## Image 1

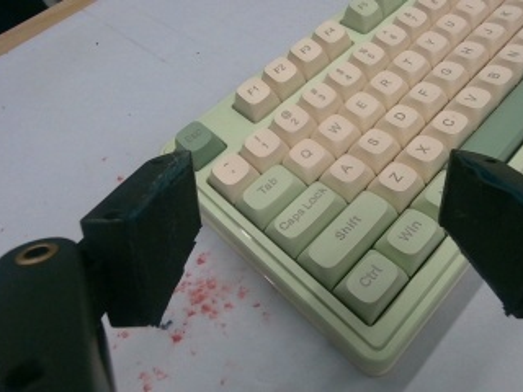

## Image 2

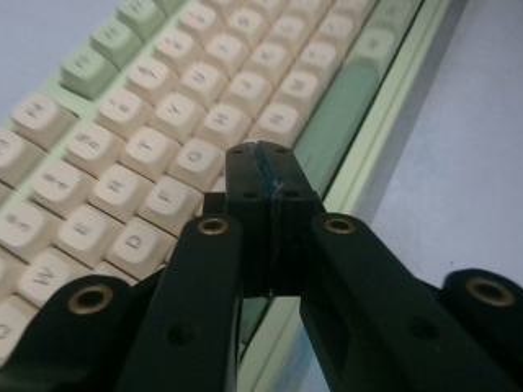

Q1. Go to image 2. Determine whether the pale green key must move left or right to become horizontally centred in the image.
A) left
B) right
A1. B

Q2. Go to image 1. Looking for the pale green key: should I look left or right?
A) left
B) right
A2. B

